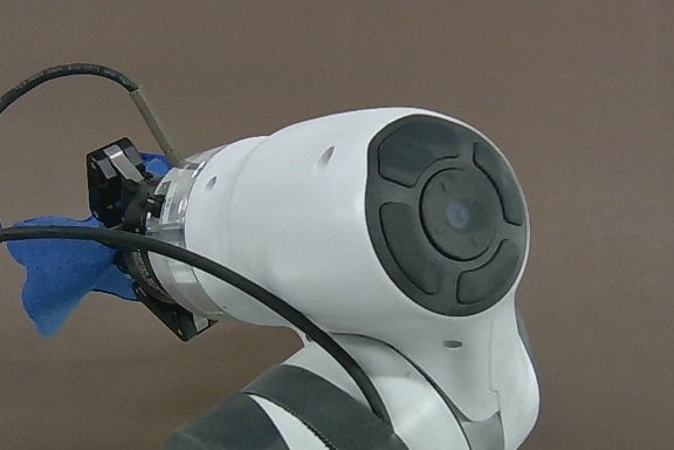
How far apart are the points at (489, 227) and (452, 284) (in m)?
0.026
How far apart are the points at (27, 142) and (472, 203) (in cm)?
73.0
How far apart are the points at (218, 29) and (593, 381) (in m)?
0.560
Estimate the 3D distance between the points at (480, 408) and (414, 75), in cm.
64.5
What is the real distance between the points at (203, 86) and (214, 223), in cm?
59.7
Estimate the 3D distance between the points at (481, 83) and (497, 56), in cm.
3.7
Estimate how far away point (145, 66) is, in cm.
88.7
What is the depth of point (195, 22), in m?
0.890
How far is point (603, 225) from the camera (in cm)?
87.2
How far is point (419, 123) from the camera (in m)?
0.276
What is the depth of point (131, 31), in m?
0.889
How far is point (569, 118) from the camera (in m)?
0.881
